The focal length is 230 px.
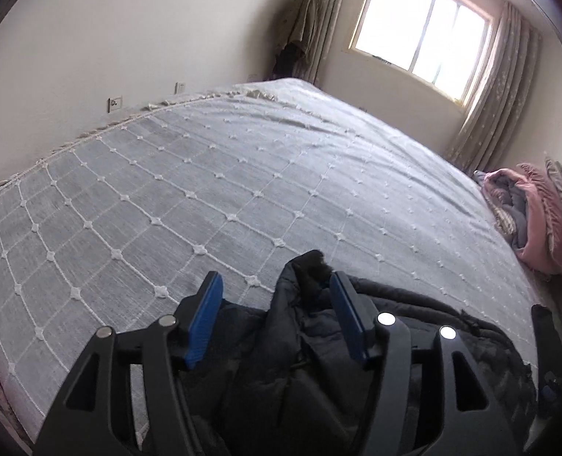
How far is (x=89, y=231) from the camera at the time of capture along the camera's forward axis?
0.210m

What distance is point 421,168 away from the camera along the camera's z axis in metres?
0.705

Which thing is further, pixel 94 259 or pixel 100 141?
pixel 100 141

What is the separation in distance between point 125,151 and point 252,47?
1898 millimetres

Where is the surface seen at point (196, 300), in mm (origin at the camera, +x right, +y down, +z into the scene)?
(-36, 32, 89)

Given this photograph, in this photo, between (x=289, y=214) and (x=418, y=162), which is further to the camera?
(x=418, y=162)

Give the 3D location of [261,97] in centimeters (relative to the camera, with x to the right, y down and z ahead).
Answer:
(-6.6, -45.4, 69.1)

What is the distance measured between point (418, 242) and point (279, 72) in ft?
6.806

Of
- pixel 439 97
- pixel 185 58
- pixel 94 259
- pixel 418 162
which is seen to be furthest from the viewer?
pixel 439 97

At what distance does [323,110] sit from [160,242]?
2.559 ft

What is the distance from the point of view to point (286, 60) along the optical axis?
1.642 m

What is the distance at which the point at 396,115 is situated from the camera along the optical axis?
5.618 feet

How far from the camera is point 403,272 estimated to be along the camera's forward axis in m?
0.315

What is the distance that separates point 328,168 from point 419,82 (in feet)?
6.418

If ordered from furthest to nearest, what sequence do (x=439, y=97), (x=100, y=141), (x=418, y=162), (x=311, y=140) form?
(x=439, y=97) > (x=418, y=162) > (x=311, y=140) > (x=100, y=141)

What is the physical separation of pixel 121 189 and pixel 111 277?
14.3 cm

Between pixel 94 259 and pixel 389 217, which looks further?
pixel 389 217

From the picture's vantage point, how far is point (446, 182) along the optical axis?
0.705 metres

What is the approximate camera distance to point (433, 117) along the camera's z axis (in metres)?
1.559

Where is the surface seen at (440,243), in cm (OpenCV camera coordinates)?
(34.5, 3.5, 40.0)

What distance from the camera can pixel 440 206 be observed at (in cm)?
53.1

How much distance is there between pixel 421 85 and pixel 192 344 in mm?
2352

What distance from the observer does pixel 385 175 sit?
537 mm
